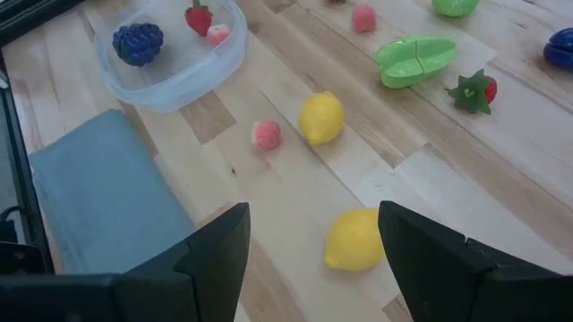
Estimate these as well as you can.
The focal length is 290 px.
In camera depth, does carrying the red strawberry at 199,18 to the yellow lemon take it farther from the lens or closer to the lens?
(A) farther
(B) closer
(B)
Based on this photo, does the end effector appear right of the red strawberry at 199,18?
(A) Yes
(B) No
(A)
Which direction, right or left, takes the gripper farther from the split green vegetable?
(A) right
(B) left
(B)
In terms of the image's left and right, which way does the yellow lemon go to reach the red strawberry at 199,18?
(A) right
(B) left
(B)
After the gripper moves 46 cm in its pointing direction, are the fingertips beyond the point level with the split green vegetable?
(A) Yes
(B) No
(A)
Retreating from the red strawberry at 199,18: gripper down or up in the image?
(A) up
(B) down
(B)
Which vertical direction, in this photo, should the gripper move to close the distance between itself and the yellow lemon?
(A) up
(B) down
(B)
